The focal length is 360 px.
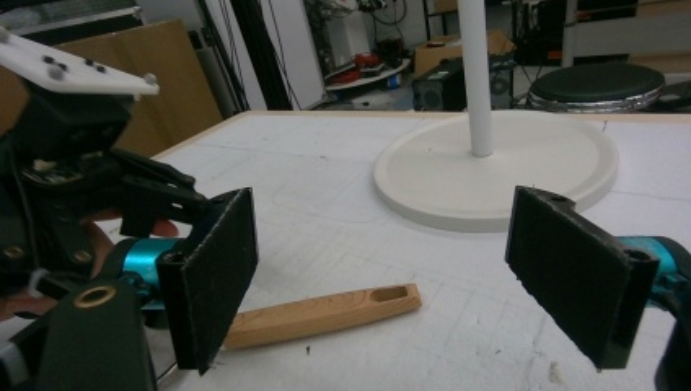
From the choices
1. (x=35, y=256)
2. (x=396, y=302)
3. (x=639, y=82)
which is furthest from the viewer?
(x=639, y=82)

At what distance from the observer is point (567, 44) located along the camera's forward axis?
1678mm

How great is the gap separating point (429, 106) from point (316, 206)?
149.8cm

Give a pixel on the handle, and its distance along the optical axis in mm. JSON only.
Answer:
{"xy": [326, 313], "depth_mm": 203}

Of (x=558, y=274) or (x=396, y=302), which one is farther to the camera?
(x=396, y=302)

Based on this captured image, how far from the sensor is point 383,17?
10.098ft

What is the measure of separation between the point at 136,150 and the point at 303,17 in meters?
1.51

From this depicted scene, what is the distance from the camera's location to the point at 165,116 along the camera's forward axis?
6.455 ft

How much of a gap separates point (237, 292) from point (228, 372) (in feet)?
0.48

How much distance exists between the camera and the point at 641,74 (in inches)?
37.32

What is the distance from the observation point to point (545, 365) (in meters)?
0.17

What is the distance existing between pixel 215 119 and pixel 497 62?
63.80 inches

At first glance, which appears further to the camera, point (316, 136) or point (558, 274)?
point (316, 136)

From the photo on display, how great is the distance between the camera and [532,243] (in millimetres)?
90

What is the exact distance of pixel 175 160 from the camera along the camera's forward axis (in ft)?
1.89

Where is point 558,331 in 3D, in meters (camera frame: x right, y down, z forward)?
(0.108, 0.069, 0.178)

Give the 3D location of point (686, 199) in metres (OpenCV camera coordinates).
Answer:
(0.227, 0.003, 0.234)

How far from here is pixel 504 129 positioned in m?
0.36
